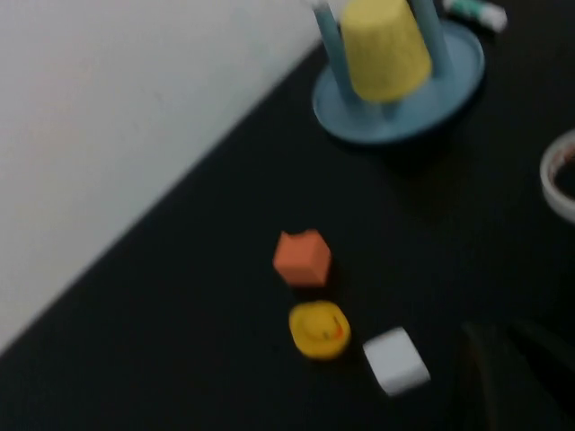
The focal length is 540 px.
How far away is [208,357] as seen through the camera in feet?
1.62

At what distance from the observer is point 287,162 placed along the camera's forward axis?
0.62 metres

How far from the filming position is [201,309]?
53.2 cm

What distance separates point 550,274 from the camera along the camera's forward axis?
42.3cm

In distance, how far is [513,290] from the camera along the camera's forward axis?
42.6cm

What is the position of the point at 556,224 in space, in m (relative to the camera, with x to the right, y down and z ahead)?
(0.216, 0.003, 0.446)

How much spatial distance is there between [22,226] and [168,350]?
0.22 m

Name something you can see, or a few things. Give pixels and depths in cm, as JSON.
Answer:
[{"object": "white cube", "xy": [395, 362], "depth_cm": 41.1}]

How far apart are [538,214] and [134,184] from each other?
448 mm

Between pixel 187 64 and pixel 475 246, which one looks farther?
pixel 187 64

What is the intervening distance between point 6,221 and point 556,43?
60.7cm

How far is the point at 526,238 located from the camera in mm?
449

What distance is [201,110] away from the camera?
69.2 centimetres

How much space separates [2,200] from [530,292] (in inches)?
19.92

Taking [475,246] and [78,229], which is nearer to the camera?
[475,246]

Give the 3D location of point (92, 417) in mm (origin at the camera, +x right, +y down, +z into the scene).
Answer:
(-178, 178, 500)

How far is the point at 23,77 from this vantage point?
53.9 centimetres

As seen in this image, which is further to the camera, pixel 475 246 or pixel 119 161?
pixel 119 161
